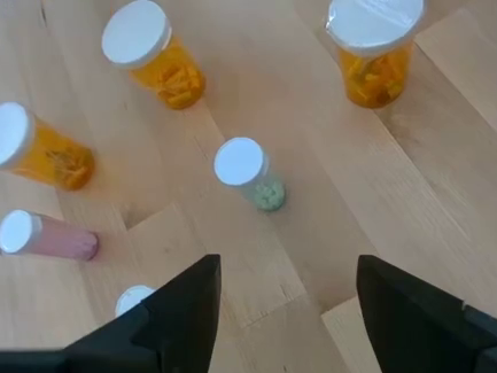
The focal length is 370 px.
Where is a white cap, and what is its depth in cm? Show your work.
Position in the image: (370, 24)
Edges: (327, 28), (416, 28)
Apparent size = 416 - 327 = 89 px
Actual size ~ 4.2 cm
Distance from the camera = focal length * actual size / apparent size = 370 * 4.2 / 89 = 17.5 cm
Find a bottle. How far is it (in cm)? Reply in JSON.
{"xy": [144, 47], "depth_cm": 22.0}
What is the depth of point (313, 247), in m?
0.227
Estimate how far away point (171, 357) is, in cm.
6.2
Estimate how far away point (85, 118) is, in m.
0.308
